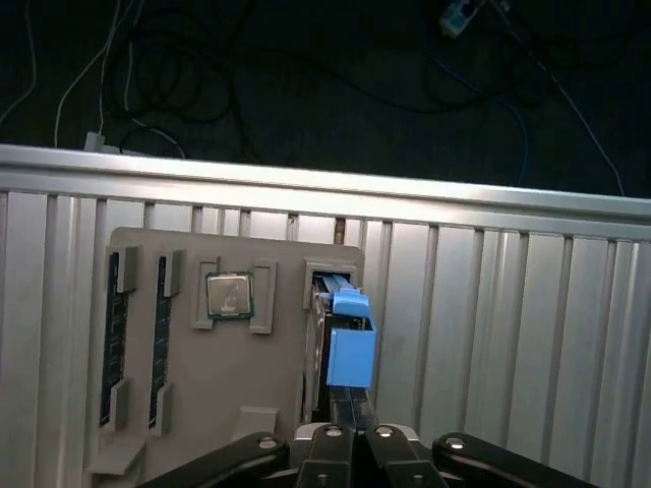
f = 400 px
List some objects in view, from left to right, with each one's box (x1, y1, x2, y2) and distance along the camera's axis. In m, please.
1. black cable: [102, 0, 261, 161], 1.122 m
2. silver CPU chip: [206, 272, 253, 319], 0.318 m
3. black cable: [264, 49, 455, 115], 1.124 m
4. black cable: [421, 0, 642, 111], 1.154 m

